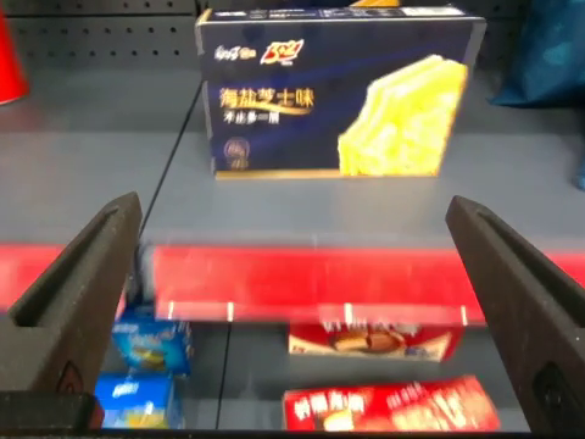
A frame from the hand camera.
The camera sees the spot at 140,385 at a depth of 46 centimetres.
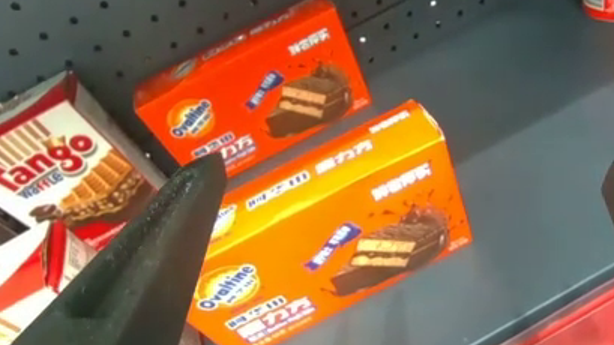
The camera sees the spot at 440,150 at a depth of 25 centimetres.
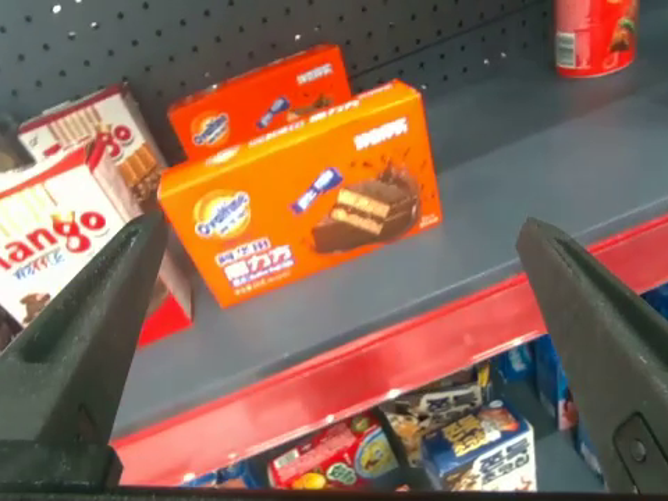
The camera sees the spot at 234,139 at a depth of 45 centimetres.
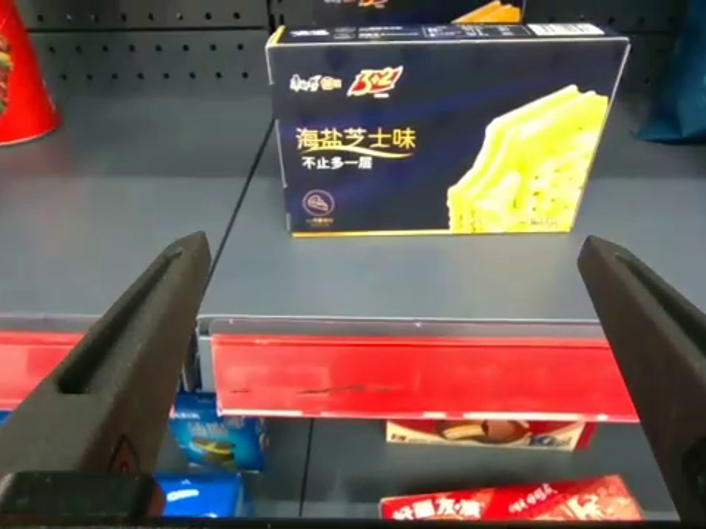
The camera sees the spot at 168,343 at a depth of 10 centimetres.
